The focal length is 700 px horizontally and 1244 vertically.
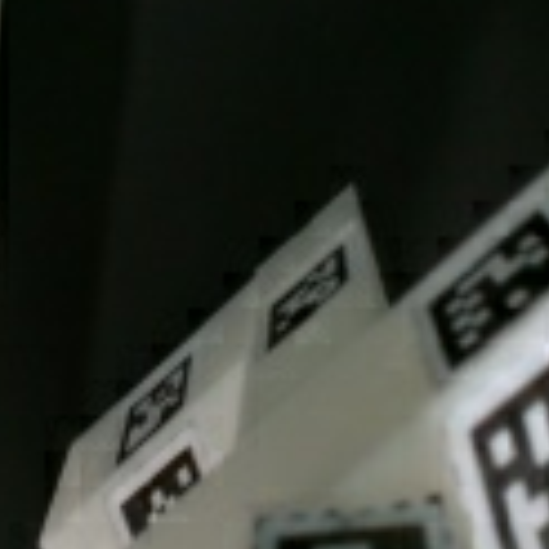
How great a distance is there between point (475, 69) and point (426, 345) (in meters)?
0.096

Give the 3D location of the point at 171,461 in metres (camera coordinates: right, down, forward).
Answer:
(-0.026, 0.026, 0.177)

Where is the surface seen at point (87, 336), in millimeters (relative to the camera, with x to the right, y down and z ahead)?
(-54, 10, 205)

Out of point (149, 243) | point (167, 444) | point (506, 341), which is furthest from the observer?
point (149, 243)

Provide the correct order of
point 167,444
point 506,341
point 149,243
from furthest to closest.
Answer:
point 149,243 → point 167,444 → point 506,341

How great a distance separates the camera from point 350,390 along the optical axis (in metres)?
0.112

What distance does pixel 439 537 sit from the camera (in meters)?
0.082

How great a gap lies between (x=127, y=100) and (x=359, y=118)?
0.063 meters

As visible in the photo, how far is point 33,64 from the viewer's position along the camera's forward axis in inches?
7.66

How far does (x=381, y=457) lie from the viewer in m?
0.098

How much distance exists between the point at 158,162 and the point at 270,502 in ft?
0.335

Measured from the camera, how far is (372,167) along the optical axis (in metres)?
0.194

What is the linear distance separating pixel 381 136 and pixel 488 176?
0.030 meters

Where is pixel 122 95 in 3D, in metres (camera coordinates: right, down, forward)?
(-0.041, -0.027, 0.195)

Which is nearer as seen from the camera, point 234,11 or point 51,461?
point 234,11

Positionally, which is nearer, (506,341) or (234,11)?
(506,341)

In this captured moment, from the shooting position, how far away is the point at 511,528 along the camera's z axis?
98mm

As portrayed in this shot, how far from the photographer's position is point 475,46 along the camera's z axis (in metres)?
0.188

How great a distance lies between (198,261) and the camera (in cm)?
20.0

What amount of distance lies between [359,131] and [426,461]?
0.103 meters

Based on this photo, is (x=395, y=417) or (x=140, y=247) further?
(x=140, y=247)

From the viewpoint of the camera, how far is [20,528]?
0.703ft

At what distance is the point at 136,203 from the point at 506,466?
0.417 ft
